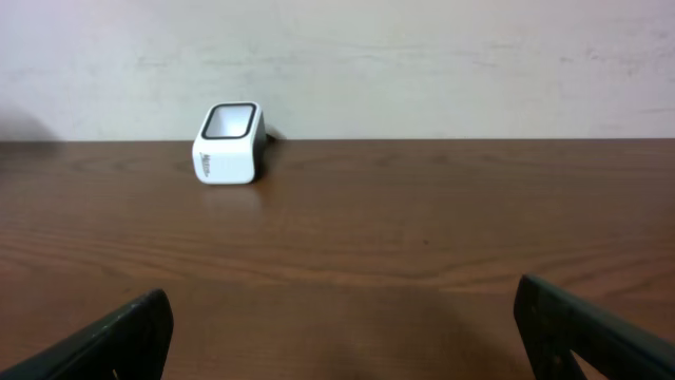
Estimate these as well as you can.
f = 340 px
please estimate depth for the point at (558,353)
8.1 cm.
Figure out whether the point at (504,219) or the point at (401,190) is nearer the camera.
The point at (504,219) is nearer the lens.
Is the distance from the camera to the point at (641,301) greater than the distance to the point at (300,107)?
no
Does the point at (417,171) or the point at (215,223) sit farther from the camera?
the point at (417,171)
